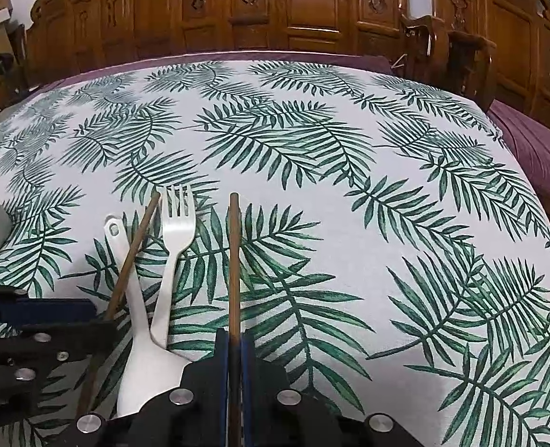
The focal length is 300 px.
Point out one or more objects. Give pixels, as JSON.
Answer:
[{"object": "purple cushion", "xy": [548, 168]}]

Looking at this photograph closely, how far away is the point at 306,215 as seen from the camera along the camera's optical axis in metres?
0.210

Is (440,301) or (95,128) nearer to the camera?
(440,301)

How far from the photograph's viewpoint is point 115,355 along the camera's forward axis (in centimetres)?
13.5

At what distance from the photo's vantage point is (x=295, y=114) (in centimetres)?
32.7

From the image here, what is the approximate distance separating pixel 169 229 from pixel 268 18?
1.129m

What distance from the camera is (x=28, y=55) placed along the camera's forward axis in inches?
47.26

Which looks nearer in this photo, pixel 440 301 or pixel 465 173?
pixel 440 301

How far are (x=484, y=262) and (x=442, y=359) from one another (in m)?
0.092

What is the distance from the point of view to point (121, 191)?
0.776ft

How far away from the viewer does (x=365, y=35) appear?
914mm

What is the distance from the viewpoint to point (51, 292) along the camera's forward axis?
0.163m

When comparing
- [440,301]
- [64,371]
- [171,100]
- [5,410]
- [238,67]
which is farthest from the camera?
[238,67]

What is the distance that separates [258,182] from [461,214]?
0.572 ft

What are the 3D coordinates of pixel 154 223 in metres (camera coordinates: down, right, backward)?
(-0.002, -0.089, -0.207)

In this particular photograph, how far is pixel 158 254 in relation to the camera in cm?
18.6

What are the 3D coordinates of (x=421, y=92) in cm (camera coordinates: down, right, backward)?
(-22.8, 25.2, -42.4)
